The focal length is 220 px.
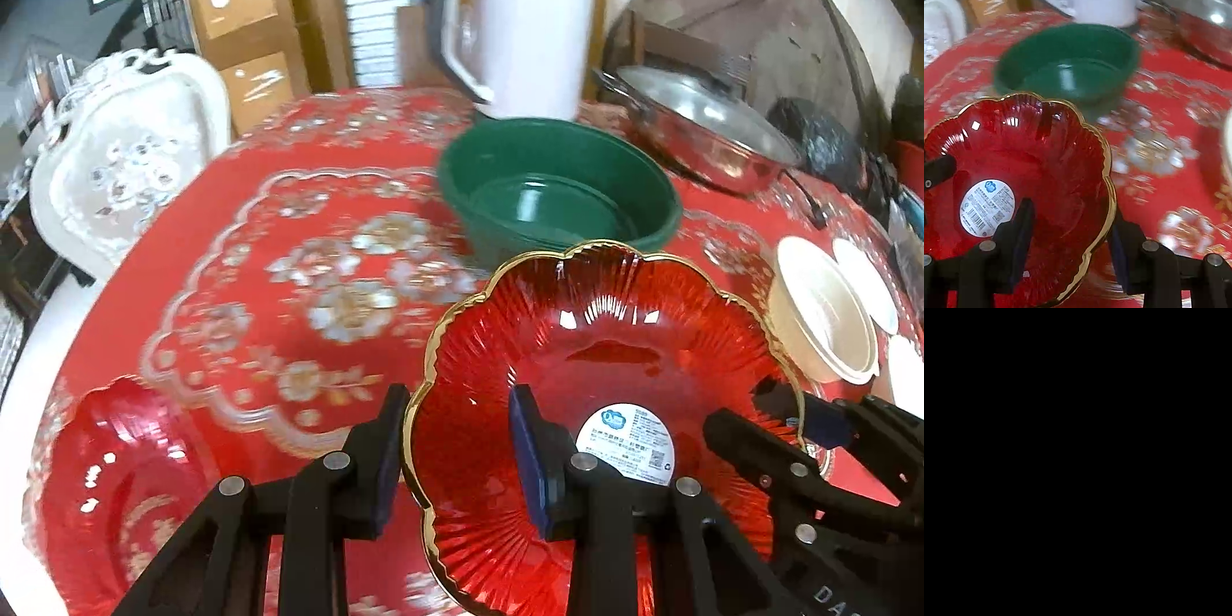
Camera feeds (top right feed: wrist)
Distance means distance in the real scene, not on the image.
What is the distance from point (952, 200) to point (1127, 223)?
0.12 m

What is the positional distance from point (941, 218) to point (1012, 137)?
8.2 centimetres

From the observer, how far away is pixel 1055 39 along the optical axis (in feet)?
0.94

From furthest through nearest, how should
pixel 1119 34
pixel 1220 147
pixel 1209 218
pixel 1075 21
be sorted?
pixel 1075 21 → pixel 1119 34 → pixel 1220 147 → pixel 1209 218

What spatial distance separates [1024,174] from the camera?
0.15 m

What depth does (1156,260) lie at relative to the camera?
69mm

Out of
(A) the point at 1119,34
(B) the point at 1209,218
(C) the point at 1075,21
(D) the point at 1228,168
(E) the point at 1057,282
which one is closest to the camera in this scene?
(E) the point at 1057,282

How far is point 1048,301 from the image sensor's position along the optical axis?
0.270 feet

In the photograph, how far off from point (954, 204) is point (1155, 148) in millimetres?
185

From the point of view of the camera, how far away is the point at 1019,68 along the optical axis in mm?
276

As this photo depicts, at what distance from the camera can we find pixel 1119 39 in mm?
255

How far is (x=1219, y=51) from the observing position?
0.824 ft

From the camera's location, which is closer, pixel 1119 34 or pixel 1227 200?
pixel 1227 200

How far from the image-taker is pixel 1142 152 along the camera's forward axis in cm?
21.0

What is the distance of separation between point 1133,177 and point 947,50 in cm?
61.9

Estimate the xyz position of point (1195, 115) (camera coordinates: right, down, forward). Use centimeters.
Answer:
(13.6, -4.3, 22.9)

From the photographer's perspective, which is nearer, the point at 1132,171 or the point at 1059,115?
the point at 1059,115

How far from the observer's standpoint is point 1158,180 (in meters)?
0.19

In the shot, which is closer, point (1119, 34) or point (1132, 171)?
point (1132, 171)

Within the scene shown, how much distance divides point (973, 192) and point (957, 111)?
0.711 ft

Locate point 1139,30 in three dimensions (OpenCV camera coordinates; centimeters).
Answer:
(12.5, -24.5, 38.1)

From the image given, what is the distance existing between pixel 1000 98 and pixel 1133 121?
0.14 m

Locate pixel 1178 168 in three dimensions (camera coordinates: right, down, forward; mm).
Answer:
(95, 14, 194)
